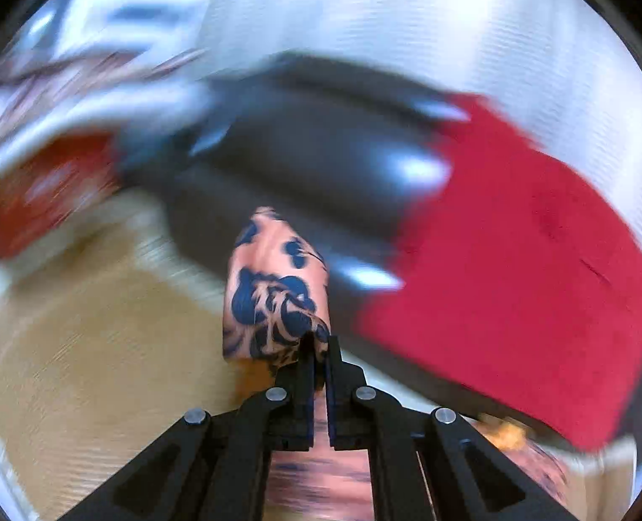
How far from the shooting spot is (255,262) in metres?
0.116

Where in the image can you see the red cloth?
(506, 261)

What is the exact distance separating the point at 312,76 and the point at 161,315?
24.79 inches

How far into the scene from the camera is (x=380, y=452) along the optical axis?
0.052 m

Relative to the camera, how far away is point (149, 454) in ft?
0.145

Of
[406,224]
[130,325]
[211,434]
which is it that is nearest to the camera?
[211,434]

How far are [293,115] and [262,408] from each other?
0.590 meters

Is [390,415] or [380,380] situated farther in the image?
[380,380]

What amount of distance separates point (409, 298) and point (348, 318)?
10.6cm

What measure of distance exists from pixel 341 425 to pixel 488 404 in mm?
478

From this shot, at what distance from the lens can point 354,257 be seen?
455 millimetres

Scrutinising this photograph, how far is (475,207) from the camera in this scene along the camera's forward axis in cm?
40.6

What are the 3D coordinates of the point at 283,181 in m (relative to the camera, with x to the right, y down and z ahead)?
(-0.073, -0.158, 0.498)

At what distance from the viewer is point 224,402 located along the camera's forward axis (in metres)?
0.291

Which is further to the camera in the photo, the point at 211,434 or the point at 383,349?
the point at 383,349

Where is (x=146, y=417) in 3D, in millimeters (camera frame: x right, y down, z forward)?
(-211, 187, 218)

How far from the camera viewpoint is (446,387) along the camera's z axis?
1.251ft

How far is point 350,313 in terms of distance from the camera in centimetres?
42.7
